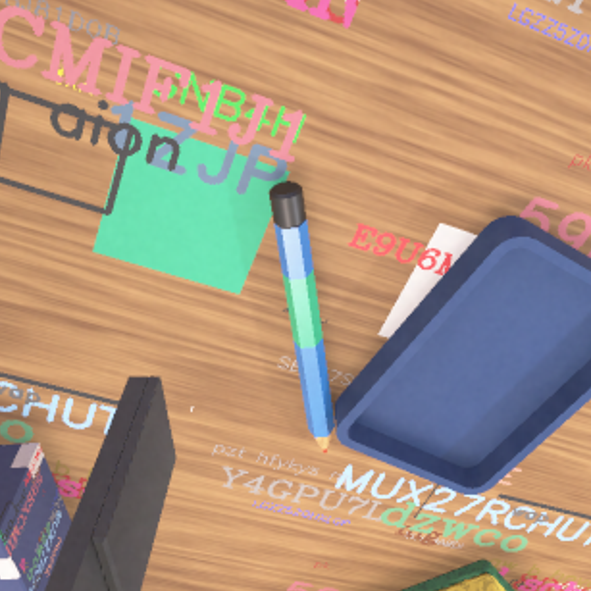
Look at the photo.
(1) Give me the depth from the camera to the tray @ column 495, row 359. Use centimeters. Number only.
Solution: 23.7
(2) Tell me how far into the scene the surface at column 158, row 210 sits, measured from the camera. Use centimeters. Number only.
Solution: 20.5
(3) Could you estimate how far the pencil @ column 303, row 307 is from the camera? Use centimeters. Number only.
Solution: 21.5
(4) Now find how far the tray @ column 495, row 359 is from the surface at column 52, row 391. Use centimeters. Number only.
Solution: 16.4
